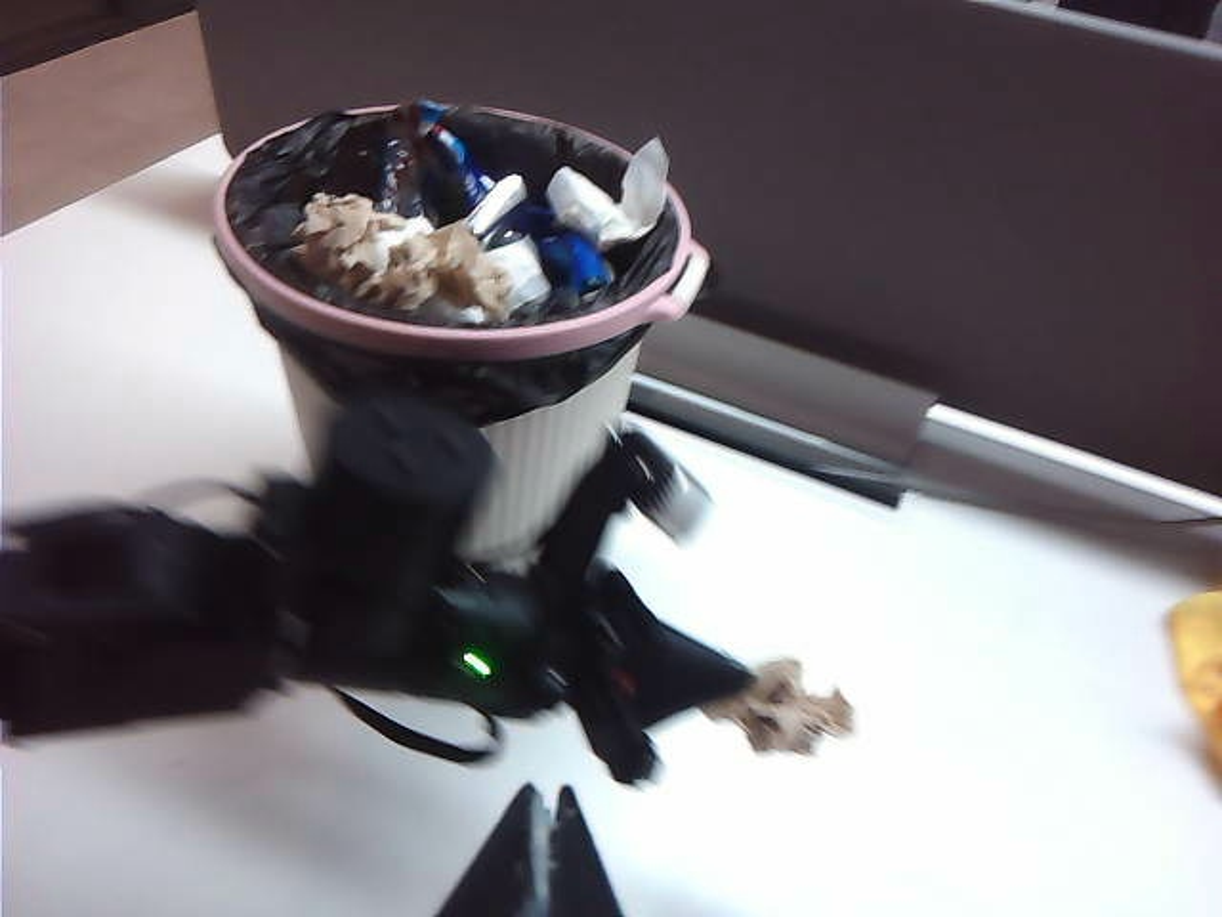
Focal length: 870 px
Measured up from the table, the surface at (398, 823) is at 0.0 cm.
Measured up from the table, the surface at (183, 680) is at 22.1 cm.
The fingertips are 39.8 cm off the table.
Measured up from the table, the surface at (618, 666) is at 19.5 cm.
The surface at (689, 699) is 15.8 cm above the table.
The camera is 49.1 cm above the table.
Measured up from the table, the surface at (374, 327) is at 25.8 cm.
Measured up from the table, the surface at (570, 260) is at 24.6 cm.
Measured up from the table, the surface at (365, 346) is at 24.8 cm.
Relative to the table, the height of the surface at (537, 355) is 24.9 cm.
